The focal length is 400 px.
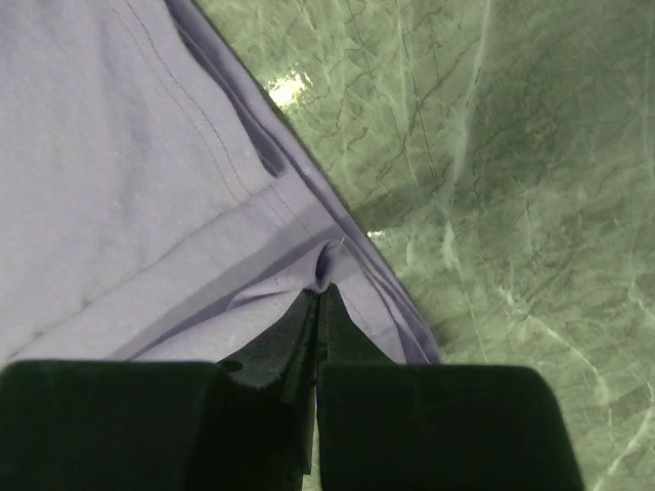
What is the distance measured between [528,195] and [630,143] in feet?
0.114

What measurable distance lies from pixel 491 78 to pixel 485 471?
5.12 inches

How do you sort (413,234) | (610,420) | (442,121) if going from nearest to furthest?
(442,121)
(413,234)
(610,420)

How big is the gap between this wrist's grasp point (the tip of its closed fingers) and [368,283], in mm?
32

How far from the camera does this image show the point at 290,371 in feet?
0.241

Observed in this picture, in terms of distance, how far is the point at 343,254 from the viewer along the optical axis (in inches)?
6.61

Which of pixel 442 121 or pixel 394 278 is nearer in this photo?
pixel 442 121

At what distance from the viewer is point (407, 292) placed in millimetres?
178

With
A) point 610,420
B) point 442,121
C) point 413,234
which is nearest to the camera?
point 442,121

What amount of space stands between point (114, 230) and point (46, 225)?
0.041 metres

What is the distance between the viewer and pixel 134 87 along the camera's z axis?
0.154 metres

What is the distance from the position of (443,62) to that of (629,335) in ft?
0.449

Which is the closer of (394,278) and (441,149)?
(441,149)

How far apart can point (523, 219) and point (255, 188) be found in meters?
0.105

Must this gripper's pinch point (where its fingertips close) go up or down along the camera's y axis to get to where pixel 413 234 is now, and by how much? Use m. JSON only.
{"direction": "up", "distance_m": 0.022}

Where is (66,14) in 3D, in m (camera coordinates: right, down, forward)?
(-0.099, -0.084, 0.146)

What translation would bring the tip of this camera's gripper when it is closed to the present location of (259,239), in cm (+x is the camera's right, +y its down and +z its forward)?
(-2.8, -2.0, 2.6)

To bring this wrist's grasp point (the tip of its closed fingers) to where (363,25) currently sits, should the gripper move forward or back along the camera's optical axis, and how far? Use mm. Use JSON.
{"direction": "back", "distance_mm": 19}

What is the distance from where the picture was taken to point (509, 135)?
0.138 meters

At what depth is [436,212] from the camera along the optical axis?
0.515 feet

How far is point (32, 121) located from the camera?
171mm

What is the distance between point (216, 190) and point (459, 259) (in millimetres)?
104

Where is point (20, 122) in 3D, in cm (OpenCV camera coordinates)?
(-13.6, -5.2, 17.2)

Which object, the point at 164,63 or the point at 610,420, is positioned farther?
the point at 610,420

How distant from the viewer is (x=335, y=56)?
0.136 m

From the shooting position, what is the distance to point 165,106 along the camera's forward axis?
0.155m

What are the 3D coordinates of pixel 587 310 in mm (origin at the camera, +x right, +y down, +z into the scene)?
(105, 28, 165)
